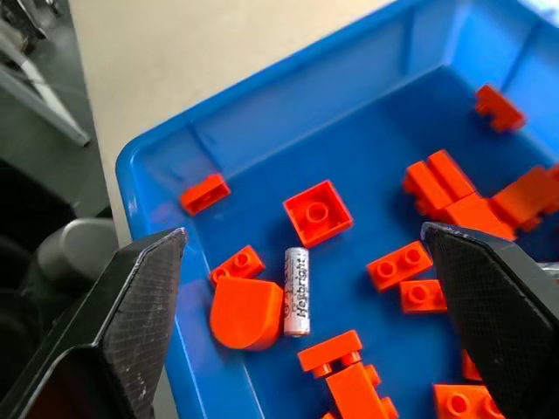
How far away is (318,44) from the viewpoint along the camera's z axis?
0.195 m

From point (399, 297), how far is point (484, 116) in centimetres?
12.5

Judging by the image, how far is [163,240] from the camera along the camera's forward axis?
0.086m

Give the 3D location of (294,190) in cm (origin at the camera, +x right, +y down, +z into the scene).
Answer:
(1.3, -1.2, 22.5)

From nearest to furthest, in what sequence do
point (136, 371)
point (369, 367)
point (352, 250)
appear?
1. point (136, 371)
2. point (369, 367)
3. point (352, 250)

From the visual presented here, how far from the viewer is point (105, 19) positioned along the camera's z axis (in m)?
0.376

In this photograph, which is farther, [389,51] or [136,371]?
[389,51]

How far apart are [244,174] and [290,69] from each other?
0.077 metres

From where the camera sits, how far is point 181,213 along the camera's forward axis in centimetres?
22.0

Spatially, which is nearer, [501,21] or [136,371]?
[136,371]

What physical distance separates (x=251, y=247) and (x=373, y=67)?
137 mm

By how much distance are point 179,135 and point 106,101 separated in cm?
16.8

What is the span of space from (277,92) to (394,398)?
173mm

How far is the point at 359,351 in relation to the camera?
0.175m

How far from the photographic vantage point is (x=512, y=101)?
195 millimetres

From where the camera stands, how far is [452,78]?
0.750ft

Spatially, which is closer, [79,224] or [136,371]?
[136,371]

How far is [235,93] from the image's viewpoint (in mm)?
195

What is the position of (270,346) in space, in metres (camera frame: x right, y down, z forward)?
(-0.003, 0.074, 0.186)

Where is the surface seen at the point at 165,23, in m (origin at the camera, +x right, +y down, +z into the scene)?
(-0.111, -0.188, 0.345)

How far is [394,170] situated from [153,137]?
0.145 meters

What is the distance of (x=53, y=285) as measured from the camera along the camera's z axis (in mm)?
375

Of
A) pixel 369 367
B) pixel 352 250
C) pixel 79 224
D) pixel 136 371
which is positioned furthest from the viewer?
pixel 79 224
